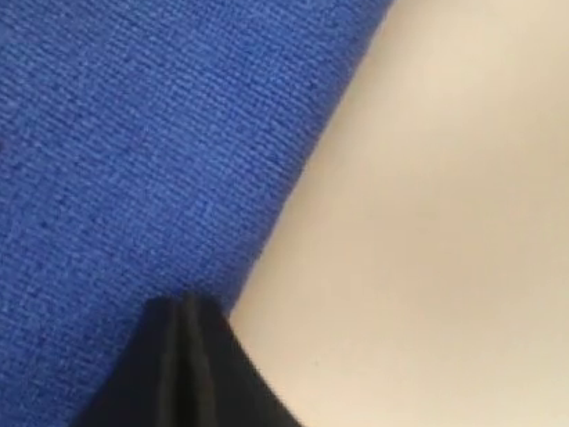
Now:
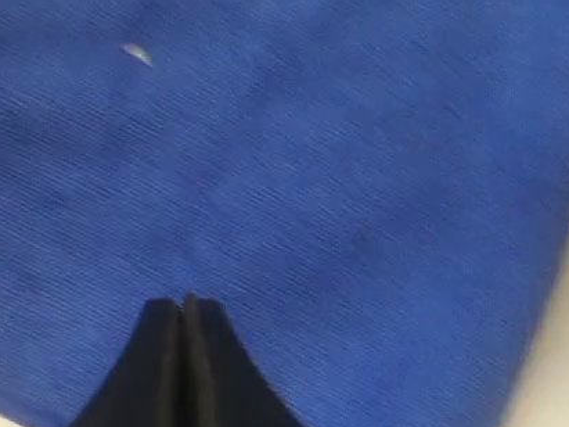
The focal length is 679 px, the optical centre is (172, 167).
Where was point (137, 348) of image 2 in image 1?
on the gripper
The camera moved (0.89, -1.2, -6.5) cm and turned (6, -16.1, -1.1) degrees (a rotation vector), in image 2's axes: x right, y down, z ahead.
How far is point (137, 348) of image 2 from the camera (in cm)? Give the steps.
Same point in image 1: it moves with the camera, so can't triangulate
Estimated depth ≈ 9.7 cm
